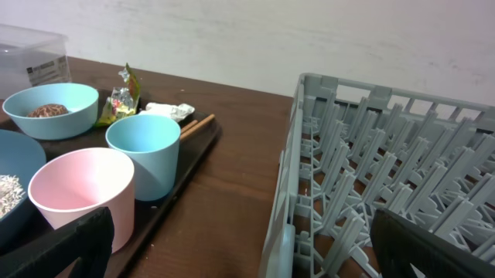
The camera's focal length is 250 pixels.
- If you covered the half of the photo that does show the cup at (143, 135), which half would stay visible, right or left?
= right
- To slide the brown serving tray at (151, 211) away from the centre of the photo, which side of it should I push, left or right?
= right
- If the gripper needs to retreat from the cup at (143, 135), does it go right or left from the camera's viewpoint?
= right
